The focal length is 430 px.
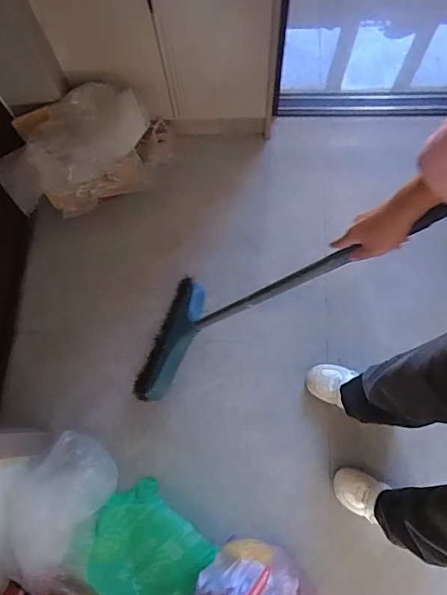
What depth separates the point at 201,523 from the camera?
43.98 inches

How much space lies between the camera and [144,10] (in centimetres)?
104.3

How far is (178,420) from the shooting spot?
1214 mm

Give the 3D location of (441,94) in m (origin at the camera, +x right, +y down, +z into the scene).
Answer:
(0.729, -0.681, 1.484)

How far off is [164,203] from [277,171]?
16.03 inches

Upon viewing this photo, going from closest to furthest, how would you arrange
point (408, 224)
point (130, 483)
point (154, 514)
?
point (408, 224) → point (154, 514) → point (130, 483)

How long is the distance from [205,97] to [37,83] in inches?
18.86

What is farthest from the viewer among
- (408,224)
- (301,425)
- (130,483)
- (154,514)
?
(301,425)

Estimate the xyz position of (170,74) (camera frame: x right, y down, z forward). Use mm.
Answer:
(-152, -636, 1240)

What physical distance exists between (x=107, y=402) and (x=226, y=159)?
2.768 feet

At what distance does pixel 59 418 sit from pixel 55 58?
0.96 m

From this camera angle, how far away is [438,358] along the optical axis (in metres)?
0.60

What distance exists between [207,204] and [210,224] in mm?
64

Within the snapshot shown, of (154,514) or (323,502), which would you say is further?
(323,502)

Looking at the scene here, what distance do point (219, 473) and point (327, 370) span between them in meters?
0.41

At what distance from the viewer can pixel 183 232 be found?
54.06 inches

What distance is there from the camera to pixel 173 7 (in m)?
1.08

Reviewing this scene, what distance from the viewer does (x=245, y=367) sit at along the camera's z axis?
1.26 m

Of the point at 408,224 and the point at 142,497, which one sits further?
the point at 142,497

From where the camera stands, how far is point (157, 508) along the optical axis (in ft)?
3.27

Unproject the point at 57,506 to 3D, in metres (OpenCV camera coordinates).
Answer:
(-0.352, 0.442, 0.904)

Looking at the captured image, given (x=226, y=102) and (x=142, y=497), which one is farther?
(x=226, y=102)

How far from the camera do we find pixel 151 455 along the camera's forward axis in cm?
116.2
